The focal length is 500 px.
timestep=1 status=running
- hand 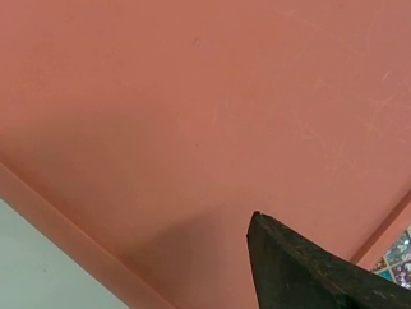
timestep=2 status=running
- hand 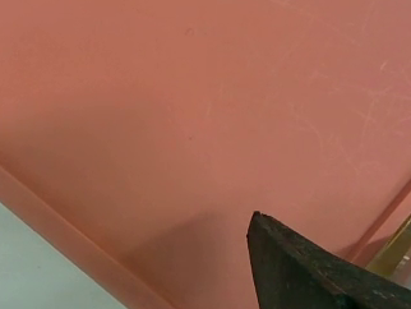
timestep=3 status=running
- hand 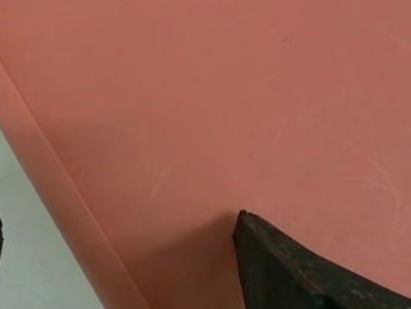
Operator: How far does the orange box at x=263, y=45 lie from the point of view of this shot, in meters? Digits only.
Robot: 0.153
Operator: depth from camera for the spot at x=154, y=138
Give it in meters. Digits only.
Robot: 0.148
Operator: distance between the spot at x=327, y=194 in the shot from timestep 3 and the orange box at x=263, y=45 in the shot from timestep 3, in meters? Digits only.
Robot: 0.048
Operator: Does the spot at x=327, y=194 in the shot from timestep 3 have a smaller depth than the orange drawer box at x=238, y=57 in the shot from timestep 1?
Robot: yep
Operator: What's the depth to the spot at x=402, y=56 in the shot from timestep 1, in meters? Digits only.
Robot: 0.190
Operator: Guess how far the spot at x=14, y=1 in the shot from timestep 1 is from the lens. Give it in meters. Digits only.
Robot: 0.182
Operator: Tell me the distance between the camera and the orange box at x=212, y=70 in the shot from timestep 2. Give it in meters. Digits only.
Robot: 0.182
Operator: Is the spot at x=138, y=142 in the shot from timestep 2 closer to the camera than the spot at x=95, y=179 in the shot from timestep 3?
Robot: nope
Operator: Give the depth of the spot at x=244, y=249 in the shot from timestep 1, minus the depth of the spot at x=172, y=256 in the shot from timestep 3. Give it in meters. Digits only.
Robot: 0.042
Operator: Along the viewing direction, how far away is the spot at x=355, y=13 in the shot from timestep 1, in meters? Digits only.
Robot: 0.189
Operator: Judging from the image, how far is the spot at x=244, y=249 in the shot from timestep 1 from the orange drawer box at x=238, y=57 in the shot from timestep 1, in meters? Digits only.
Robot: 0.070
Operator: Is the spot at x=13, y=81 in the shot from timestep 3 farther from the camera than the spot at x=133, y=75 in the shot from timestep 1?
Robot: nope
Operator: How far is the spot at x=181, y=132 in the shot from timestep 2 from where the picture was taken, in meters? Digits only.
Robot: 0.182
